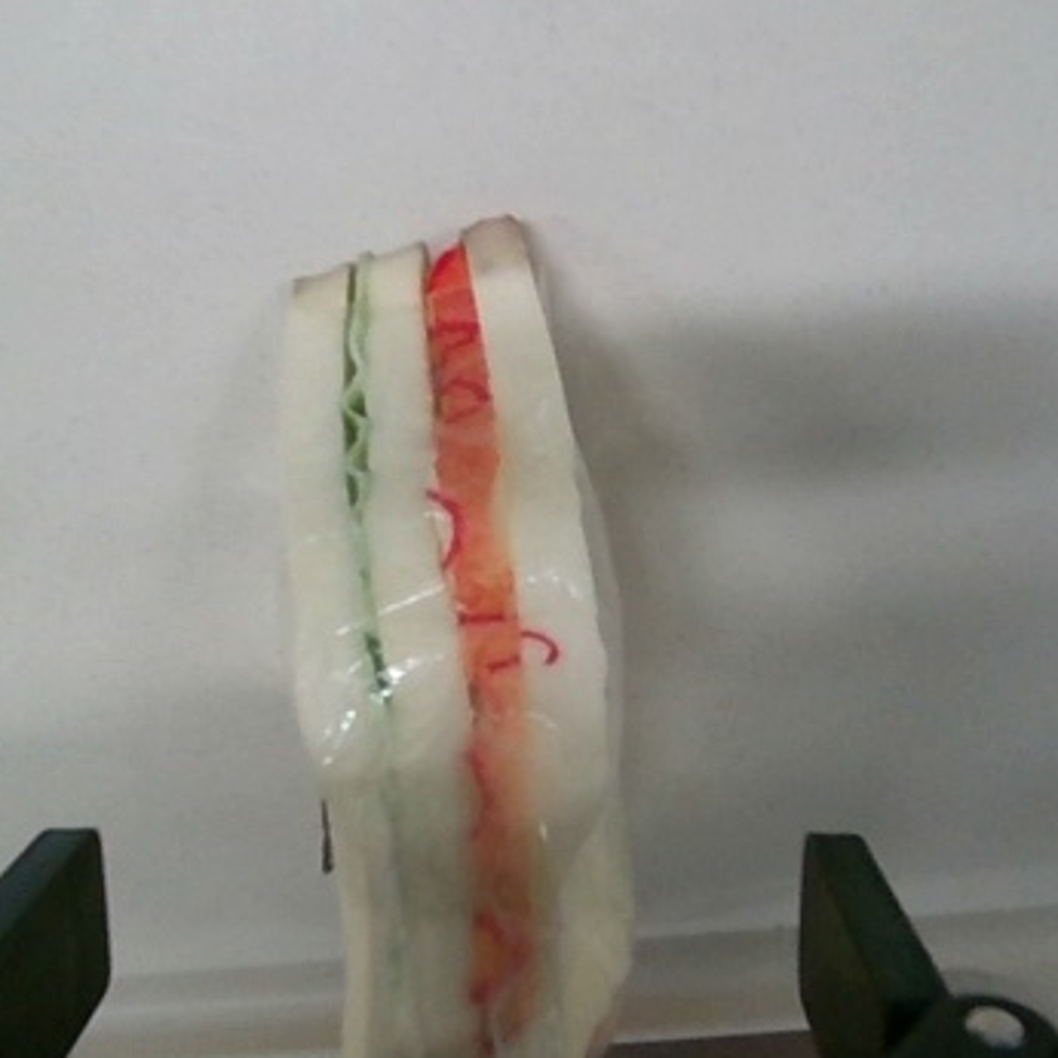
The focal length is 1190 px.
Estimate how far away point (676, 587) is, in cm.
24.6
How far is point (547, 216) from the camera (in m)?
0.228
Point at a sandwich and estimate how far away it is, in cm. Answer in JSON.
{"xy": [452, 636], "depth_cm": 17.8}
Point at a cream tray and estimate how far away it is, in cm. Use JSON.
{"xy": [1035, 182], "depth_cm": 22.3}
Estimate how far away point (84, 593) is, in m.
0.251
